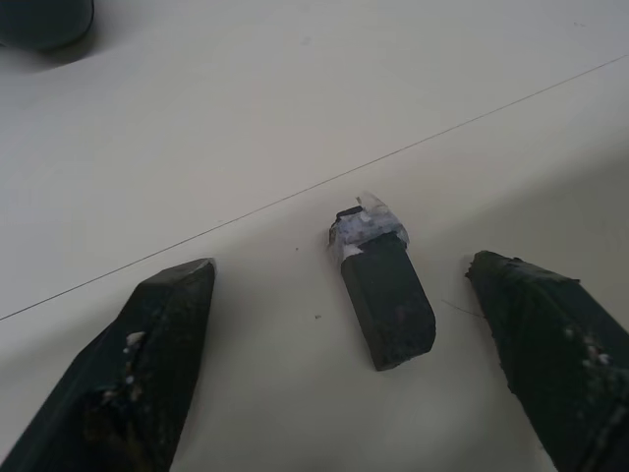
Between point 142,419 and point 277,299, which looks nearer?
point 142,419

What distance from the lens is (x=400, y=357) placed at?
88 millimetres

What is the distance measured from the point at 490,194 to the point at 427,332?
6.1 centimetres

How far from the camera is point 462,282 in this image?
11.0 centimetres

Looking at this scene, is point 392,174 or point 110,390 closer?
point 110,390

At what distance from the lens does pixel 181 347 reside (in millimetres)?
75

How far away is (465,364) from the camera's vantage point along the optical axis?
0.098 meters

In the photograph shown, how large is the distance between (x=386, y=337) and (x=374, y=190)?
0.055 metres

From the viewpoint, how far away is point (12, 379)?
0.094 metres

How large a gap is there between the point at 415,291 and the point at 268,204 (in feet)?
0.180

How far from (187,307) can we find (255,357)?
0.027m

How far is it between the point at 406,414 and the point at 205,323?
54 millimetres

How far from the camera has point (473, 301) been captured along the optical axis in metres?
0.107

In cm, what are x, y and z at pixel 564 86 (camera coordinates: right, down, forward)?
(10.3, -6.3, 15.8)

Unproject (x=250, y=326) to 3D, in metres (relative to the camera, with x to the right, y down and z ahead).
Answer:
(-0.017, 0.024, 0.102)

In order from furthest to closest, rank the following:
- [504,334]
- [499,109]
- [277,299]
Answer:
[499,109] → [277,299] → [504,334]

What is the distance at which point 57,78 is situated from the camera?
15.2 cm

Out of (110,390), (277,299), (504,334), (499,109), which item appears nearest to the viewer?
(110,390)

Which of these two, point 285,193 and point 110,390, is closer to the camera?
point 110,390

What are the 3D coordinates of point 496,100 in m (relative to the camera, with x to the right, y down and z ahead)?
(0.072, -0.054, 0.151)

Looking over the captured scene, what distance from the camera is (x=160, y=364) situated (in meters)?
0.067

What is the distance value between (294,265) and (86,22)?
126mm

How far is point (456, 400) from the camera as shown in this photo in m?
0.093
